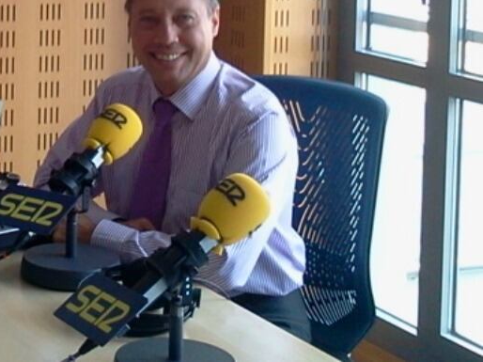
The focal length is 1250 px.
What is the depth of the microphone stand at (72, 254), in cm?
235.5
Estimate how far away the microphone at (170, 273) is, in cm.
182.6
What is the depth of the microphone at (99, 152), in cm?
218.6
